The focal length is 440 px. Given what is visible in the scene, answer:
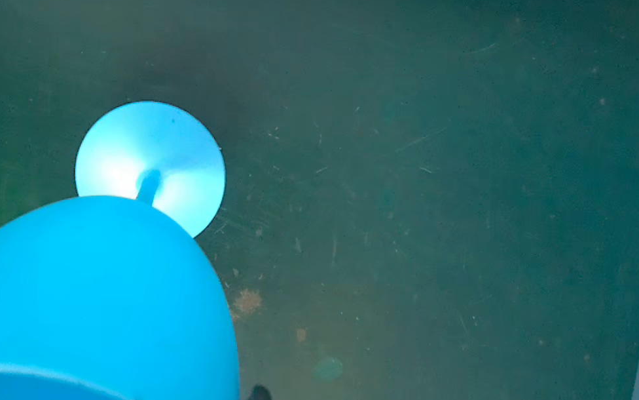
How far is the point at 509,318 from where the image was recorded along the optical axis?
13.50 inches

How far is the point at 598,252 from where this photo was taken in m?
0.362

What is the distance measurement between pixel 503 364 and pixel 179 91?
28.0 cm

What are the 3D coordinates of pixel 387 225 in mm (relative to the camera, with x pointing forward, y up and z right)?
(307, -14, 42)

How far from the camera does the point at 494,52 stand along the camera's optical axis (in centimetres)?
31.9

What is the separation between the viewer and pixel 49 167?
232 mm

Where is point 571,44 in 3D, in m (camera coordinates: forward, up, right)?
(0.337, 0.102, 0.168)

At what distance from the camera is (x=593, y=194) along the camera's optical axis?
1.166 ft

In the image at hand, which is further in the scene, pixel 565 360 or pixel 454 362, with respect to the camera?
pixel 565 360

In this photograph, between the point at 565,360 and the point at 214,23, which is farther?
the point at 565,360

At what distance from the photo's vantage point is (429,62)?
30.5cm

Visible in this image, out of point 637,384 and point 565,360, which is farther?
point 637,384

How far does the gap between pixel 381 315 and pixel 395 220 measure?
60 mm

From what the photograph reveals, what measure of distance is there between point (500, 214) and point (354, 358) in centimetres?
13.5

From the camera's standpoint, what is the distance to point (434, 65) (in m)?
0.306

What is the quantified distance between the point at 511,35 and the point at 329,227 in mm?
172

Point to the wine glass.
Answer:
[41, 346]

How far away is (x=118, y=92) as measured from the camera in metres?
0.241
